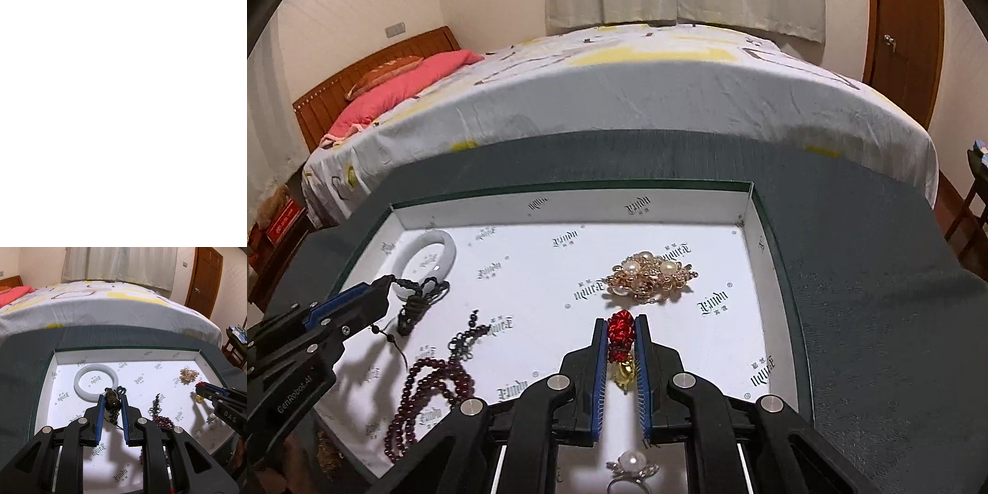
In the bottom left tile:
In this image, the depth of the surface at <200, 332> is roughly 0.450 metres.
The range from the camera to the dark brown pendant seen at <112, 402> is 0.116 metres.
The surface at <157, 426> and the surface at <164, 305> differ in depth, and the closer of them is the surface at <157, 426>.
Measured from the camera, the farther of the surface at <184, 397> and the surface at <51, 323> is the surface at <51, 323>.
In the real scene, the bed seen at <94, 304> and the surface at <184, 397> are separated by 0.381 metres, point to point.
